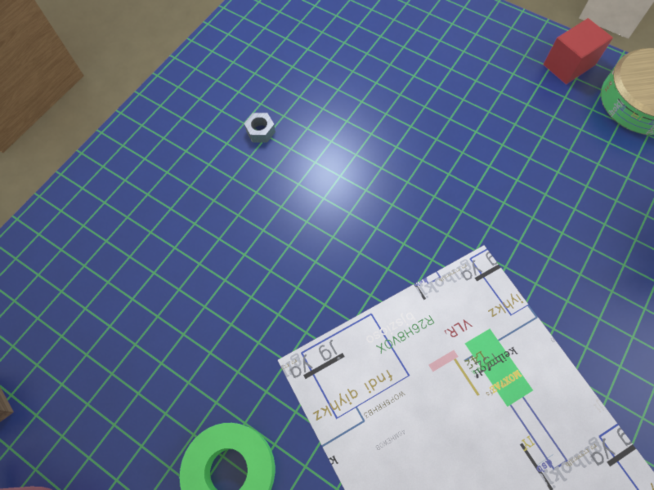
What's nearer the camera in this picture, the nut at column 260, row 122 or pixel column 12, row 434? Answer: Pixel column 12, row 434
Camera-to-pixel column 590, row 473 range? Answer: 38.7 cm
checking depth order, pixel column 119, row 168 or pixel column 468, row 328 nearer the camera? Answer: Pixel column 468, row 328
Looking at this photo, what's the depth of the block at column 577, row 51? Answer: 49.9 cm
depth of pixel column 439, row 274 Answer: 45.2 cm
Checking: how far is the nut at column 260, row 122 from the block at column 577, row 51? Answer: 31.9 cm
